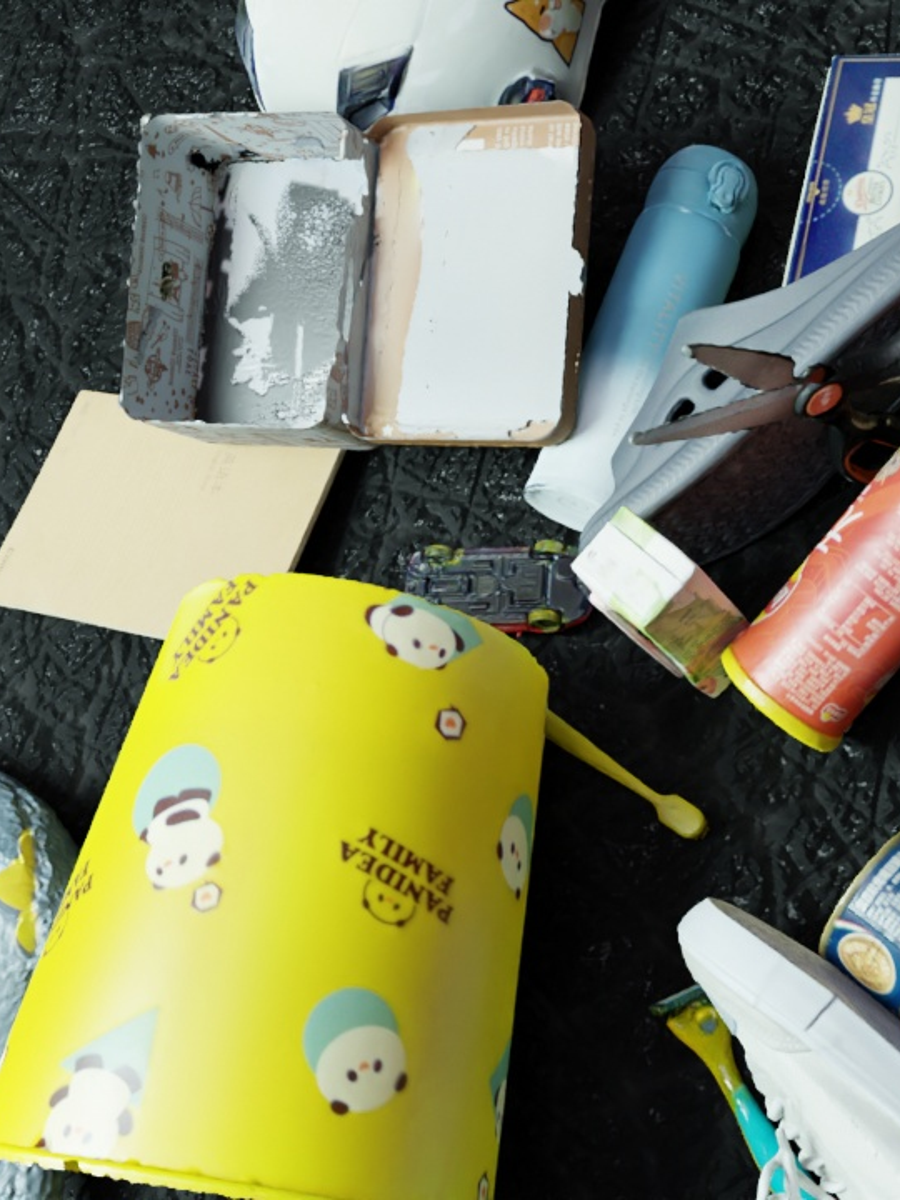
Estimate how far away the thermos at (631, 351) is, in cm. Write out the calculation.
Edges: (725, 149), (567, 528)
Physical size parallel to the image plane ≈ 22.4 cm
Size in pixels = √((725 − 567)² + (528 − 149)²) = 411 px
Focal length ≈ 1530 px
Depth = focal length × physical size ÷ size in pixels = 1530 × 22.4 ÷ 411 = 83.4 cm
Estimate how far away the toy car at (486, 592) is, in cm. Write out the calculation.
Edges: (403, 589), (577, 582)
Physical size parallel to the image plane ≈ 9.4 cm
Size in pixels = √((577 − 403)² + (589 − 582)²) = 174 px
Depth = focal length × physical size ÷ size in pixels = 1530 × 9.4 ÷ 174 = 82.7 cm
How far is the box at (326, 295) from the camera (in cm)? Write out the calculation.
Edges: (128, 271), (585, 268)
Physical size parallel to the image plane ≈ 24.9 cm
Size in pixels = √((585 − 128)² + (271 − 268)²) = 457 px
Depth = focal length × physical size ÷ size in pixels = 1530 × 24.9 ÷ 457 = 83.4 cm
